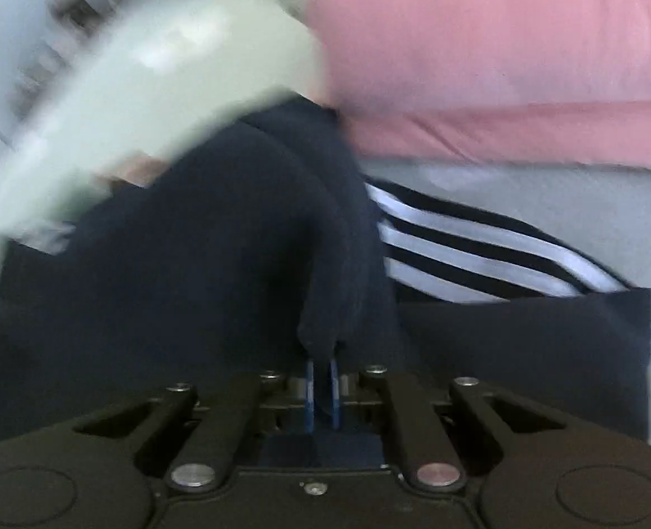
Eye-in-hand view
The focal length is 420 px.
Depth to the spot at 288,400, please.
9.6 centimetres from the camera.
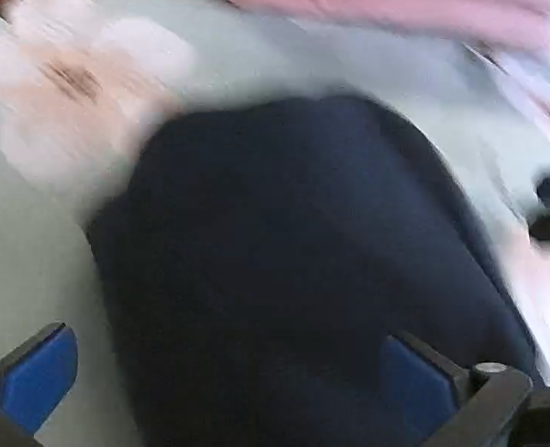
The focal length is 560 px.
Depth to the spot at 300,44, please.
51.0 centimetres from the camera.
